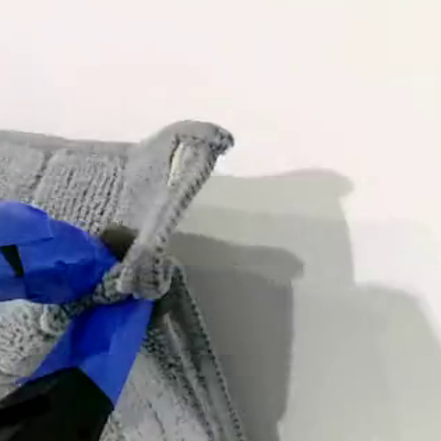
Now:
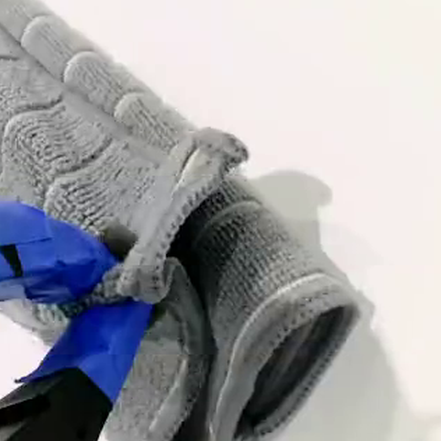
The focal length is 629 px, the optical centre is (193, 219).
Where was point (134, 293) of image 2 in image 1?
moved
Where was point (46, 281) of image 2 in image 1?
on the gripper
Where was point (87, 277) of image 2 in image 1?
on the gripper
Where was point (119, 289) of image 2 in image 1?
moved
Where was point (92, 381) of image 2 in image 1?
on the gripper
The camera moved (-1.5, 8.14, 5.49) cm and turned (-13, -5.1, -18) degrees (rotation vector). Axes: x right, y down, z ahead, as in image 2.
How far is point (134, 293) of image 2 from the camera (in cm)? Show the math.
Same point in image 1: it moved, so can't triangulate
Estimated depth ≈ 12.1 cm
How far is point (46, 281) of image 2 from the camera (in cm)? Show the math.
Same point in image 1: it moves with the camera, so can't triangulate
Estimated depth ≈ 10.6 cm
